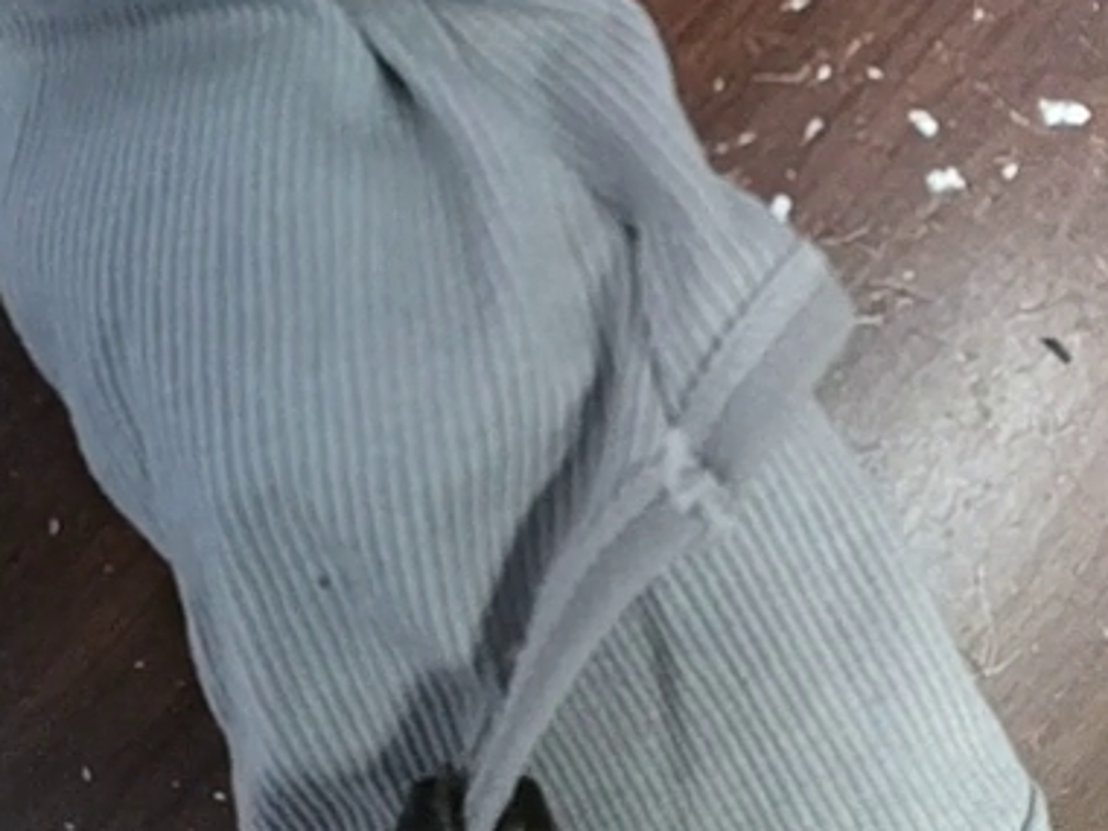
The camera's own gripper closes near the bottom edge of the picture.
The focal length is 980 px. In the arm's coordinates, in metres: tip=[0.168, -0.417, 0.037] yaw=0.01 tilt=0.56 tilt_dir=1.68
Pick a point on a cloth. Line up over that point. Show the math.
Cloth: pixel (409, 319)
Going straight down, the gripper lands at: (488, 743)
Gap right in the picture ≈ -0.004 m
Gap up in the picture ≈ 0.051 m
Picture right, in the arm's axes = (cos(yaw), sin(yaw)) = (cos(0.01), sin(0.01)) = (1.000, 0.010)
Picture up, in the arm's axes = (-sin(yaw), cos(yaw)) = (-0.010, 1.000)
Move = gap right × picture right + gap up × picture up = -0.004 × (1.000, 0.010) + 0.051 × (-0.010, 1.000) = (-0.005, 0.051) m
Target = tip + move = (0.168, -0.417) + (-0.005, 0.051) = (0.163, -0.366) m
Distance to move = √((-0.005)² + 0.051²) = 0.051 m
Already lined up (within 0.02 m)? 0.051 ≥ 0.02, so no
